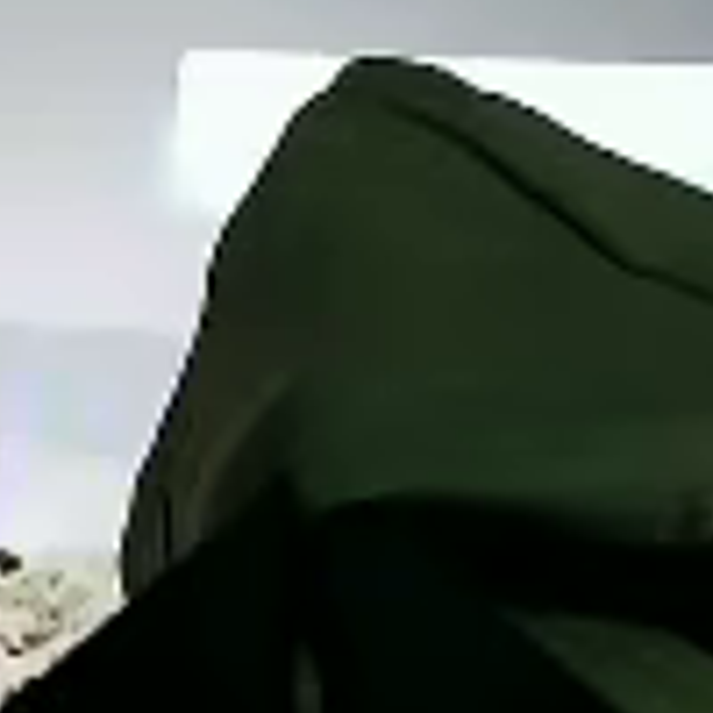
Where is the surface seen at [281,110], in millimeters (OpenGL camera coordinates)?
(-19, 64, -445)

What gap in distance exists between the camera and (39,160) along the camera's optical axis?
1.407 feet

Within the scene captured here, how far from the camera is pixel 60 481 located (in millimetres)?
414

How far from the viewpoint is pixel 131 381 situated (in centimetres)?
42.2

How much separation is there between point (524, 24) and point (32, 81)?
13.3cm

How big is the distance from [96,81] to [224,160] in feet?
0.127

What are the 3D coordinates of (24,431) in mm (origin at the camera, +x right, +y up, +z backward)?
(-81, -18, -415)

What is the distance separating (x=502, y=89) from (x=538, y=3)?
0.027 m

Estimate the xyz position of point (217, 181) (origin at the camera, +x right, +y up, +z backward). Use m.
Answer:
(-0.036, 0.045, -0.438)

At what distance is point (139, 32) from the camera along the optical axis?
17.35 inches

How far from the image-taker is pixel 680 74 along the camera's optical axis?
46.8 cm

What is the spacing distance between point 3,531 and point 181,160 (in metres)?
0.104

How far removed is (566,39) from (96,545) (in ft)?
0.607

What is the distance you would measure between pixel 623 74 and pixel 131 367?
6.14 inches

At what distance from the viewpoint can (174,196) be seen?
1.425ft

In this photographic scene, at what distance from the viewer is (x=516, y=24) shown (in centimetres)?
46.2

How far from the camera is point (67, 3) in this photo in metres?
0.438

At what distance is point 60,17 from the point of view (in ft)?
1.435
